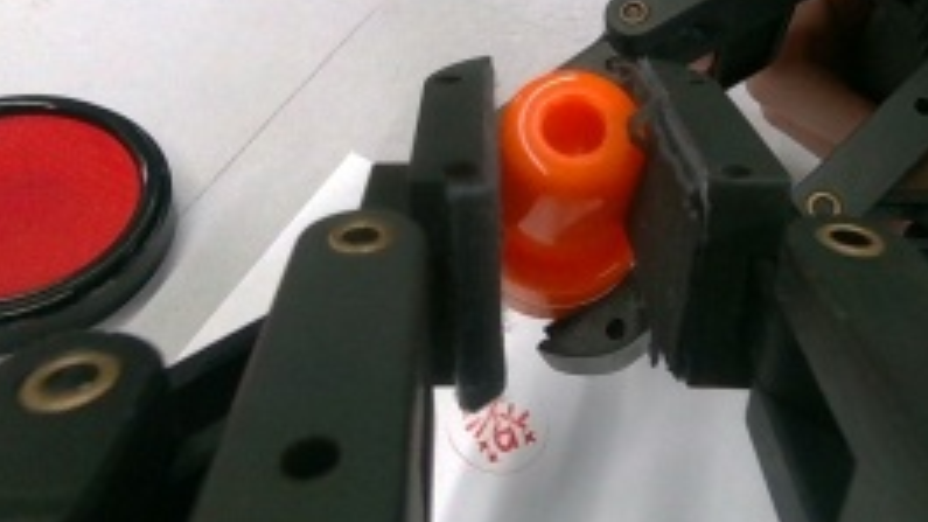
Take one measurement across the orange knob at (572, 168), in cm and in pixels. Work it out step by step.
Physical span: about 3.4 cm
Edge pixels: (572, 71), (572, 310)
Apparent span = 310 - 71 = 239 px
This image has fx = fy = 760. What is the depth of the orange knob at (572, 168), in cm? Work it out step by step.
Distance = focal length * physical span / apparent span = 760 * 3.4 / 239 = 10.8 cm
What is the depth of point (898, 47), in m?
0.162
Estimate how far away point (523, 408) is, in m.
0.178
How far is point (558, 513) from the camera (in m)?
0.164
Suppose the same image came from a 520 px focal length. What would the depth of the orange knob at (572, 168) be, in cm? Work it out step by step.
Distance = focal length * physical span / apparent span = 520 * 3.4 / 239 = 7.4 cm
